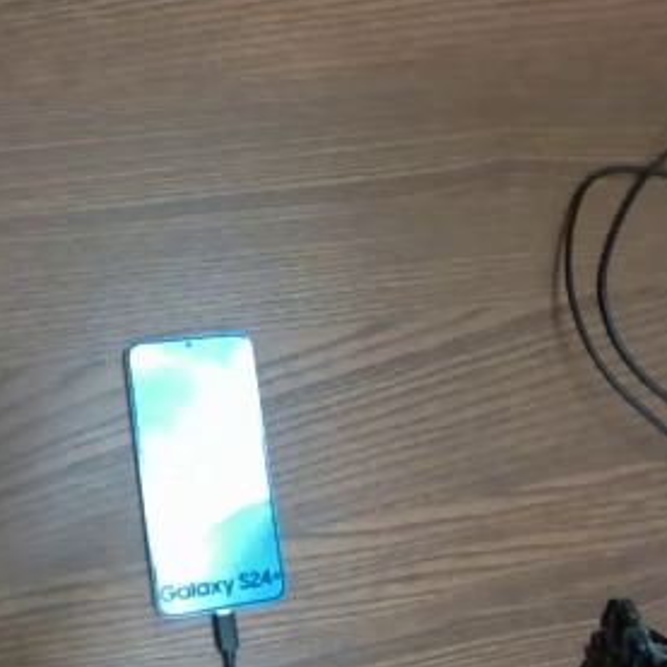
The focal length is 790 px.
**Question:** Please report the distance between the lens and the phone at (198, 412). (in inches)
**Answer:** 18.1 in.

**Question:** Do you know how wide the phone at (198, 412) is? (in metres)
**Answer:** 0.074 m.

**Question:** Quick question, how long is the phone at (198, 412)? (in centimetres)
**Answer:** 15.6 cm.

